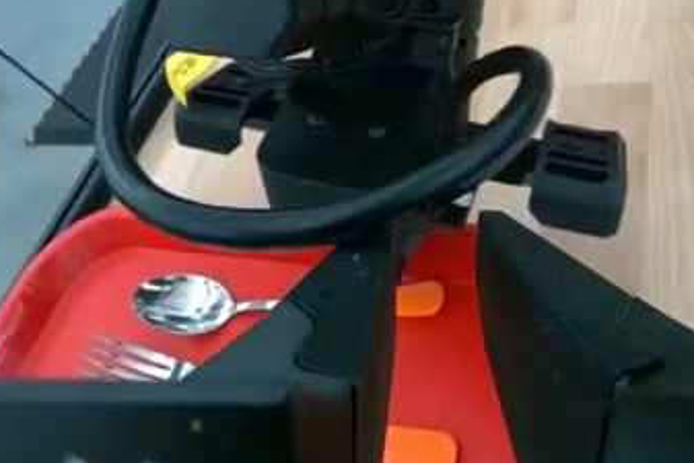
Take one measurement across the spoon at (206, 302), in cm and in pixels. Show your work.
Real span ≈ 2.8 cm
Endpoints: (206, 278), (206, 332)
Span in pixels = 332 - 278 = 54 px
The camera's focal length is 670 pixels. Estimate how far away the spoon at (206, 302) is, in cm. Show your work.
Depth = focal length * real span / span in pixels = 670 * 2.8 / 54 = 34.7 cm
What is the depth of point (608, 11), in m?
0.408
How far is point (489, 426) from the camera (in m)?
0.279
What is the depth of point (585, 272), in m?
0.083
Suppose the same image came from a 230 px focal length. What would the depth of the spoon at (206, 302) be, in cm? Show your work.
Depth = focal length * real span / span in pixels = 230 * 2.8 / 54 = 11.9 cm
